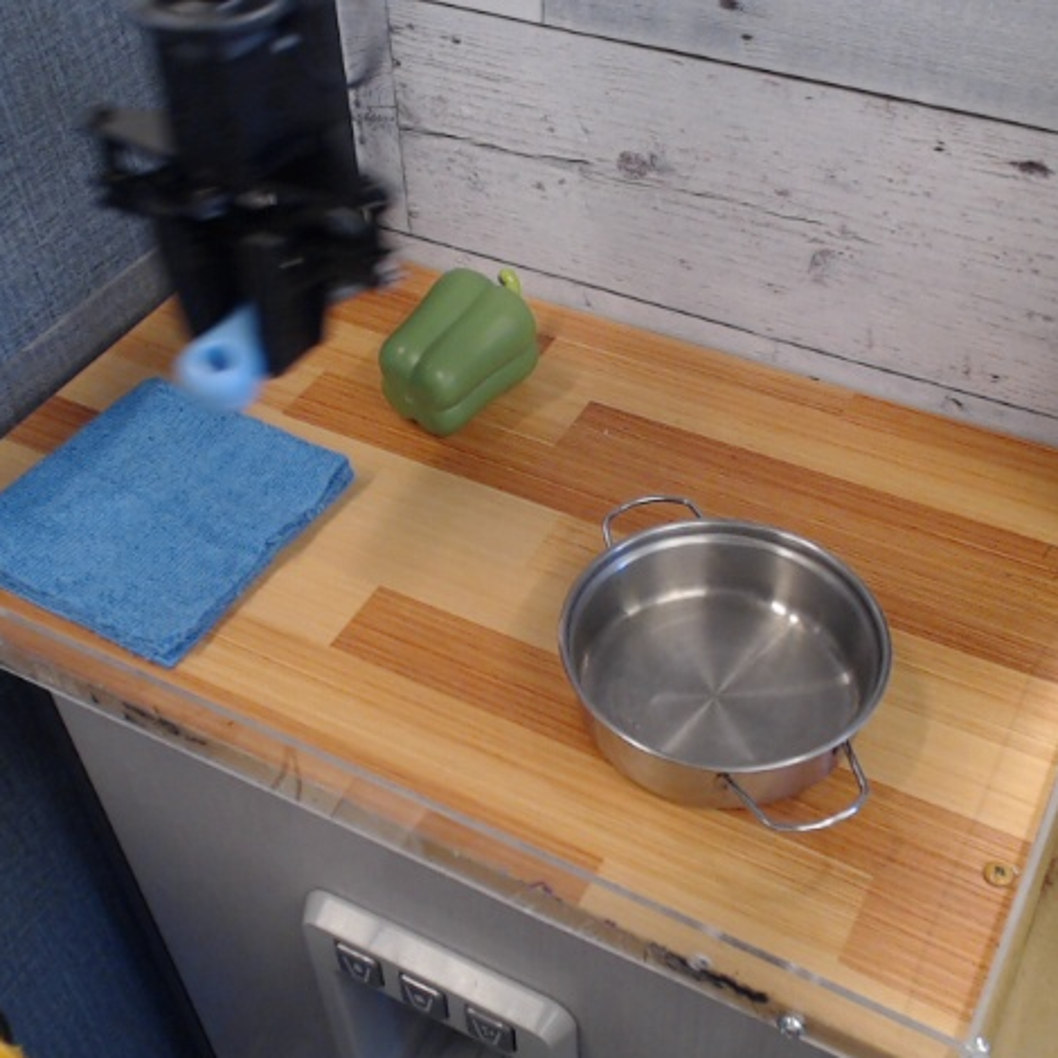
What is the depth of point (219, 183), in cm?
37.8
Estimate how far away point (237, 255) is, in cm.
42.4
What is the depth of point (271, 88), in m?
0.369
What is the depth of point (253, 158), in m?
0.372
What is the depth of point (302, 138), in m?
0.390
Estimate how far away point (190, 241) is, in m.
0.401
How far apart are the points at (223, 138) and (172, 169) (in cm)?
3.9
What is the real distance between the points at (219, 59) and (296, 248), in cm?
5.4
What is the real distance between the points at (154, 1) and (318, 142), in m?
0.061
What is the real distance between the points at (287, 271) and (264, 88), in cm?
4.9
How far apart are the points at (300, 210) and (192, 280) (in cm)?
4.4
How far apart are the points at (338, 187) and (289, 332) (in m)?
0.048
